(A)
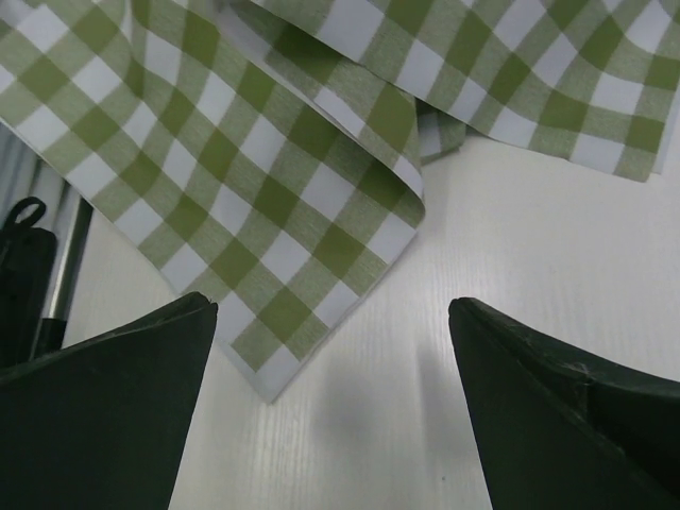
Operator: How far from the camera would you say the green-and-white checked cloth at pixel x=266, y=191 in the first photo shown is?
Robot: I'd estimate 0.243 m.
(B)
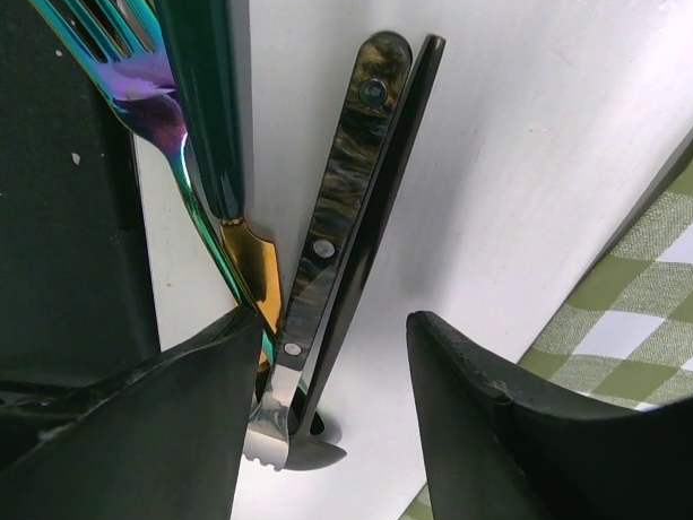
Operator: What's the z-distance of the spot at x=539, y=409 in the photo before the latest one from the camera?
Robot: Around 0.085 m.
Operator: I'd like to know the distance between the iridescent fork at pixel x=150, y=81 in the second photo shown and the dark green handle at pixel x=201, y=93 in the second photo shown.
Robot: Around 0.016 m.
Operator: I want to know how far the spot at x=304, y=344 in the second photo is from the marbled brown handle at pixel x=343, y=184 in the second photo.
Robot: 0.065 m
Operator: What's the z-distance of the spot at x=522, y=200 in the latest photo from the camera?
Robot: Roughly 0.127 m from the viewpoint.
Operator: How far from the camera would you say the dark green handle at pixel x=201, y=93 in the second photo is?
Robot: Approximately 0.097 m.
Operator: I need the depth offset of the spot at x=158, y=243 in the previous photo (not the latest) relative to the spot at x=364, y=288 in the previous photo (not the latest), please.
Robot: Depth difference is 0.037 m.
